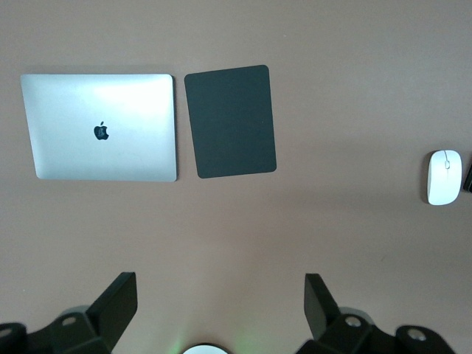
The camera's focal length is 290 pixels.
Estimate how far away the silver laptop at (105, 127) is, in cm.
61.4
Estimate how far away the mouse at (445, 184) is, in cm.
59.6
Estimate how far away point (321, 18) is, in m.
0.518
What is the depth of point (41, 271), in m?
0.671
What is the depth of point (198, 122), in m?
0.572
